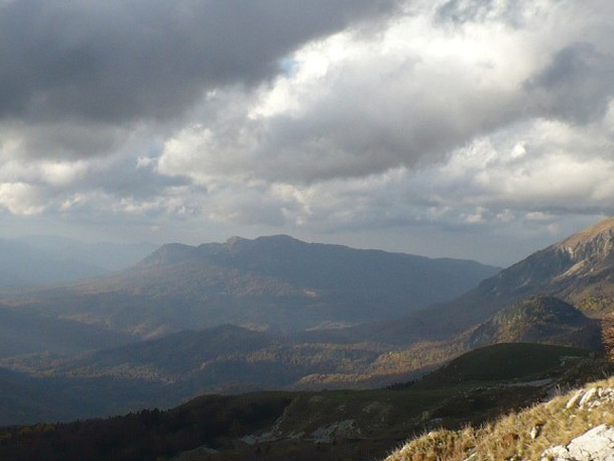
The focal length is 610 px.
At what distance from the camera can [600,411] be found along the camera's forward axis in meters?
18.9

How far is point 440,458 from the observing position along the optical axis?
69.1 feet

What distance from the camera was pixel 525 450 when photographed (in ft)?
62.1

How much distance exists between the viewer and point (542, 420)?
2020 cm
